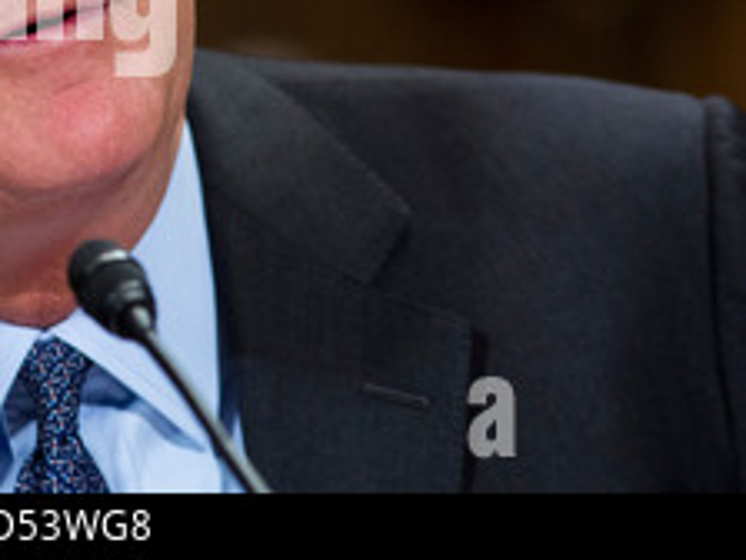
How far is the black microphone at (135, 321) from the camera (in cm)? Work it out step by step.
Edge pixels: (99, 239), (246, 492)
True span parallel to the image plane ≈ 8.0 cm
Span in pixels = √((246 − 99)² + (492 − 239)²) = 293 px
Focal length ≈ 7260 px
Distance from the camera = focal length × true span / span in pixels = 7260 × 8.0 / 293 = 198.2 cm
